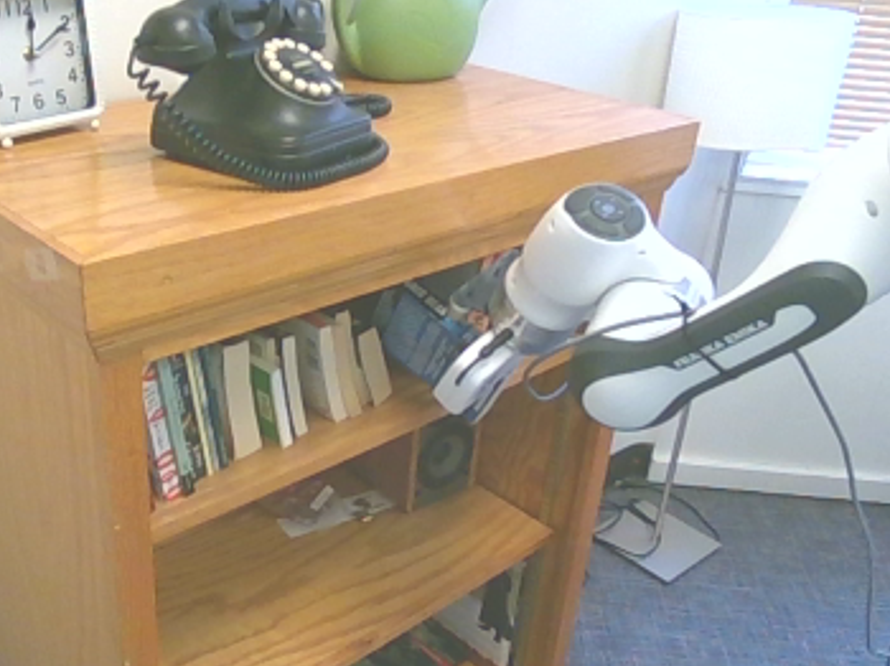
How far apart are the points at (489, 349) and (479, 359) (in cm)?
1.5
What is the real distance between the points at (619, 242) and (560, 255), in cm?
5.1
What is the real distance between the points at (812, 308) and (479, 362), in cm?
31.1
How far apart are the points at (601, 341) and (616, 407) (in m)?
0.057
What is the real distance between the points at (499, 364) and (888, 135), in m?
0.388
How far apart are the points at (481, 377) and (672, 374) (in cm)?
20.4
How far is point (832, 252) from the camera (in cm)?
72.3
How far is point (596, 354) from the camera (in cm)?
85.4
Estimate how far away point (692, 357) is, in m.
0.802
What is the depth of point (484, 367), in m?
0.980
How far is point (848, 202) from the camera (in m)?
0.718
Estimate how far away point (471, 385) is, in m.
0.987
